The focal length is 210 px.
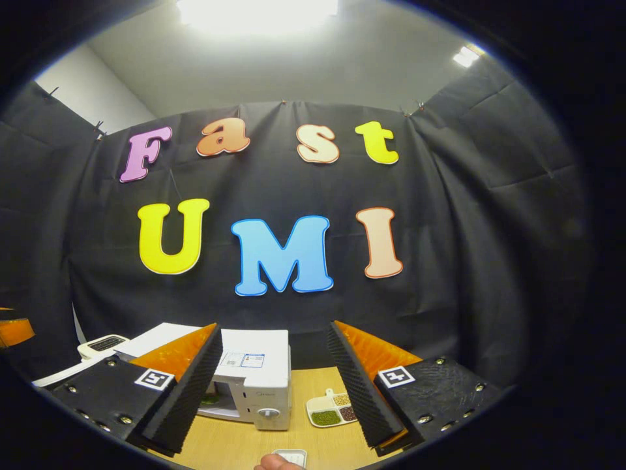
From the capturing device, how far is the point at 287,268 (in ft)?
2.376

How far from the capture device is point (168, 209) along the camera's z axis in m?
0.642

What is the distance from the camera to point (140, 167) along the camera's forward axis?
638mm

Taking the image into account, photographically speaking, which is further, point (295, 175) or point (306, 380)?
point (295, 175)

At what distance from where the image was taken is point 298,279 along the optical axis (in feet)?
2.379

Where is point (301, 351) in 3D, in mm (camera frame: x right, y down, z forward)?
(-21, 492, 674)

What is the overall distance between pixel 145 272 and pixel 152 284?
61 millimetres

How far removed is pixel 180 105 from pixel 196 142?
5.282ft

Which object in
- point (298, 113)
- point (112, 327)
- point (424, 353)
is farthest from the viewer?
point (298, 113)

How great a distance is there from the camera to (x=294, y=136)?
2.680 ft

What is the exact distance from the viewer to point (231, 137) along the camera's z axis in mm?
742

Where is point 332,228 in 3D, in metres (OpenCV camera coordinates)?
(0.075, -0.026, 0.779)

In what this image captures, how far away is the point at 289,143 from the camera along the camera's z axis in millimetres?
806

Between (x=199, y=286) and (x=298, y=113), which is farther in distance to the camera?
(x=298, y=113)

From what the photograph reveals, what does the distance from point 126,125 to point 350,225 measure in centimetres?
222.4

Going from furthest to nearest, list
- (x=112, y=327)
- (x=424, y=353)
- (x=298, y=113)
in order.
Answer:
(x=298, y=113), (x=424, y=353), (x=112, y=327)

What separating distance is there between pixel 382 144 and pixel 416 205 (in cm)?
35.6

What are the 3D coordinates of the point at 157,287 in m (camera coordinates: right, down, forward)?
(-0.564, 0.224, 0.594)

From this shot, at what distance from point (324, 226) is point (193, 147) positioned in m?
0.656

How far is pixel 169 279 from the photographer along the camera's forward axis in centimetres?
61.3

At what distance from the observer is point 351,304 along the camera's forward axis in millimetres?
739

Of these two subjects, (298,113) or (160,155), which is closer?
(160,155)

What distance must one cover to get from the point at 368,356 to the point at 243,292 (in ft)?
2.167
